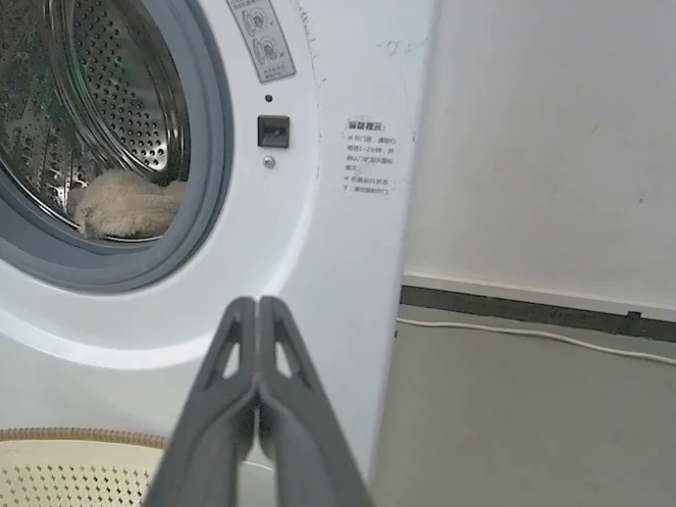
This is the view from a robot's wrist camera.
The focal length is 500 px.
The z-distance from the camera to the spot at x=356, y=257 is 14 inches.
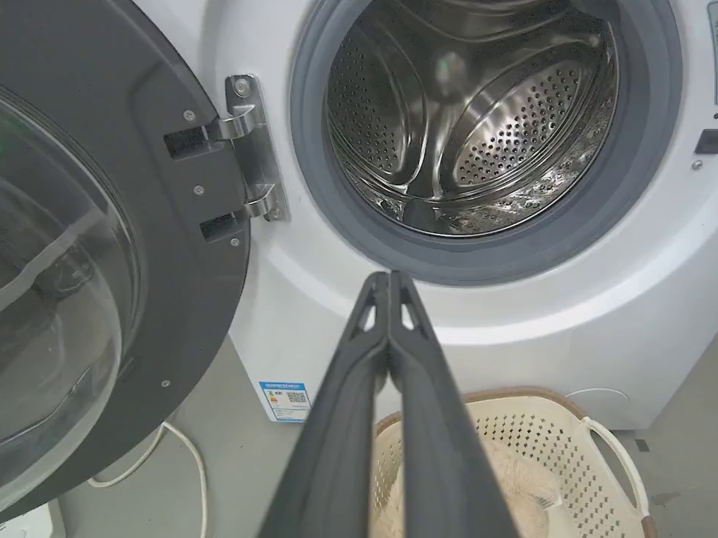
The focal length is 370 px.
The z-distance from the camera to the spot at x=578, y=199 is 15 inches.
